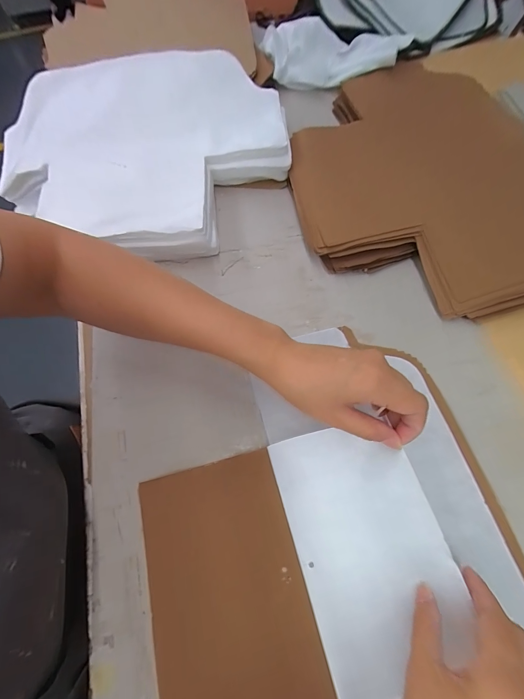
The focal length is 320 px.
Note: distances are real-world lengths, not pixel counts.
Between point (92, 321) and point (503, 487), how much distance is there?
0.412 metres

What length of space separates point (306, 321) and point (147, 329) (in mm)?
181

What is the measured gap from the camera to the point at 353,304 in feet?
1.246

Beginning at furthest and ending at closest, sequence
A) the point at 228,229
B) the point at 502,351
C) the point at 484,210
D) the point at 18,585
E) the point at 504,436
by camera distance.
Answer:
1. the point at 484,210
2. the point at 228,229
3. the point at 502,351
4. the point at 504,436
5. the point at 18,585

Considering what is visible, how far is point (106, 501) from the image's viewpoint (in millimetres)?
295

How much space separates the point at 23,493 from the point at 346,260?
377 mm

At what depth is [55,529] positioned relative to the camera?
22.4 cm

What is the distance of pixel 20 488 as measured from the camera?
0.209 m

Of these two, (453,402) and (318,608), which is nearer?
(318,608)

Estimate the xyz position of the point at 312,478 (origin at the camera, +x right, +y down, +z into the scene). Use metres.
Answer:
(0.046, 0.118, 0.289)

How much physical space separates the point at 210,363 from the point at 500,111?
0.558 meters

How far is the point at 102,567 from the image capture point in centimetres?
27.8

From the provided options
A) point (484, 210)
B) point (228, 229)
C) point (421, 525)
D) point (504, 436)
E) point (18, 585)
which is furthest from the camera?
point (484, 210)

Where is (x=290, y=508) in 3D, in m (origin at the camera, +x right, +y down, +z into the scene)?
(0.027, 0.146, 0.291)

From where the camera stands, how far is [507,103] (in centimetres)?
46.3

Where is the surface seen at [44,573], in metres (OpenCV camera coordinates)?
(-0.142, 0.147, 0.208)

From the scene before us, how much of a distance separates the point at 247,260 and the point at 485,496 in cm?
35.9

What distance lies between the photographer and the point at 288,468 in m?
0.298

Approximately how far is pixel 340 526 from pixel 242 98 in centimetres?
54.6

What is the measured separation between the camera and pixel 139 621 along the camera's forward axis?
0.855 ft

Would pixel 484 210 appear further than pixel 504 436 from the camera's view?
Yes

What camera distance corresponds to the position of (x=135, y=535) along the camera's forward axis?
28.8 cm

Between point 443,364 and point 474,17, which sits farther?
point 474,17
